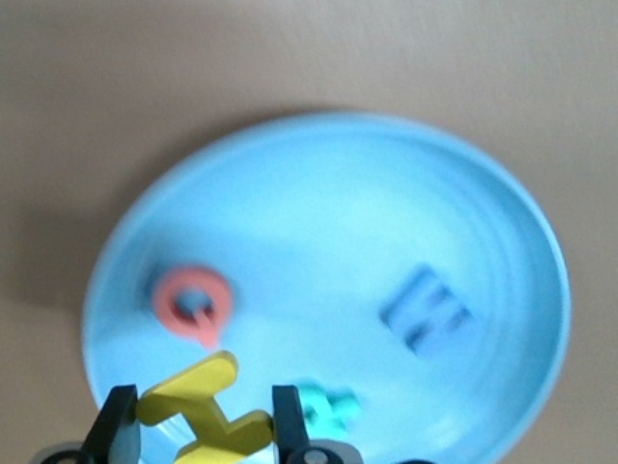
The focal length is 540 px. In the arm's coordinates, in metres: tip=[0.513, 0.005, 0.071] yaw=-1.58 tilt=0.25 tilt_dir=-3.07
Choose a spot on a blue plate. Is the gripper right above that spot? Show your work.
Blue plate: at (349, 226)
Going straight down, the gripper lands at: (204, 411)
Gap right in the image: about 0.058 m
Gap up in the image: about 0.031 m
Image right, in the arm's axes = (cos(yaw), sin(yaw)) = (cos(-1.58), sin(-1.58)) = (-0.009, -1.000)
Image up, in the arm's axes = (-sin(yaw), cos(yaw)) = (1.000, -0.009)
Move = gap right * image right + gap up * image up = 0.058 * (-0.009, -1.000) + 0.031 * (1.000, -0.009) = (0.030, -0.058) m
Target = tip + move = (0.513, 0.005) + (0.030, -0.058) = (0.543, -0.053) m
Distance to move = sqrt(0.030^2 + (-0.058)^2) = 0.065 m
Lined up (within 0.02 m)? 0.065 >= 0.02, so no
